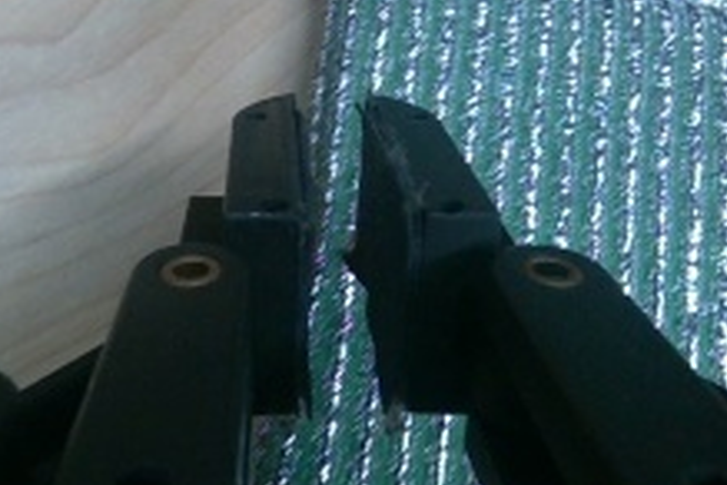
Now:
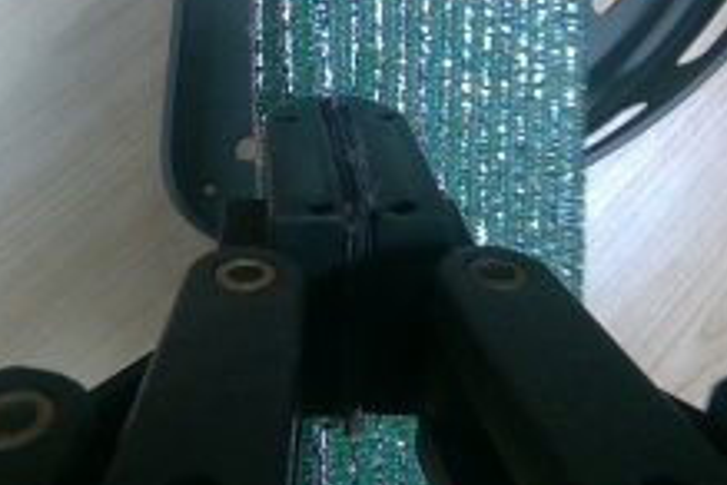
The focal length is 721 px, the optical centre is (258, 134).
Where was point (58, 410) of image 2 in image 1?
on the gripper
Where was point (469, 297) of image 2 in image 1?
on the gripper
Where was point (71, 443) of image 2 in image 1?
on the gripper
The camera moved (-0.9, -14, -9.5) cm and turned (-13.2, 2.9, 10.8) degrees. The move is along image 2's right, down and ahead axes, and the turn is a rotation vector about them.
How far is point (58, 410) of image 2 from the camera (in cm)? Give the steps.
In image 1: it moves with the camera, so can't triangulate
Depth by eye ≈ 5.9 cm
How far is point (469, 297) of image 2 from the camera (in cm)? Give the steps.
In image 1: it moves with the camera, so can't triangulate
Depth by eye ≈ 7.0 cm
